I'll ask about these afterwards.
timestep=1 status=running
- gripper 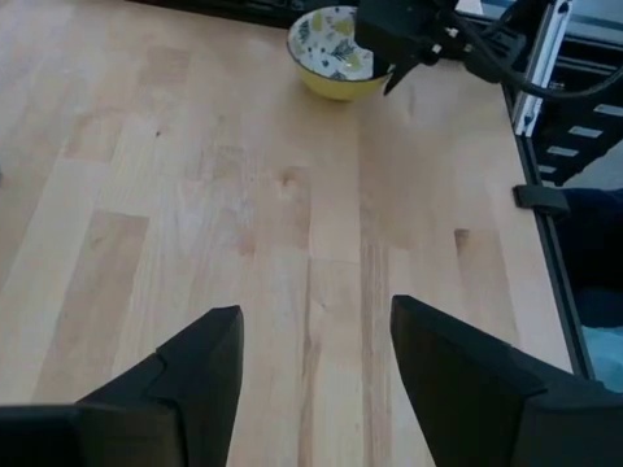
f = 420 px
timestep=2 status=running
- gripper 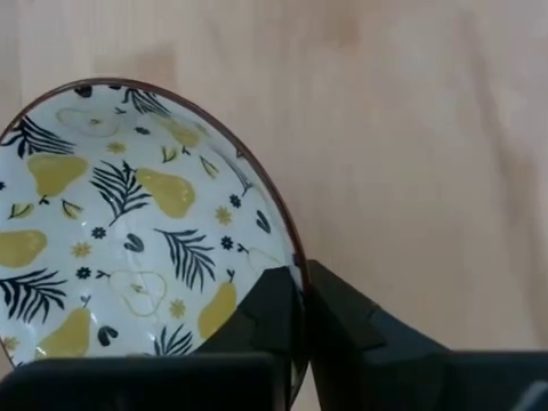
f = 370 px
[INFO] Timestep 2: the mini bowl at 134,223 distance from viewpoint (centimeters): 13.1
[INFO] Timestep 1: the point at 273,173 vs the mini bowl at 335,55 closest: point at 273,173
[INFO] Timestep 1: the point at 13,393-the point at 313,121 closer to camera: point at 13,393
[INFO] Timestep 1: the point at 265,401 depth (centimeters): 30.3
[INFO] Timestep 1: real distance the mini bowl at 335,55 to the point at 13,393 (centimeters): 42.8
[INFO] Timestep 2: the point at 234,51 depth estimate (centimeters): 18.6
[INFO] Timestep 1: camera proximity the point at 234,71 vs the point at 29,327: point at 29,327
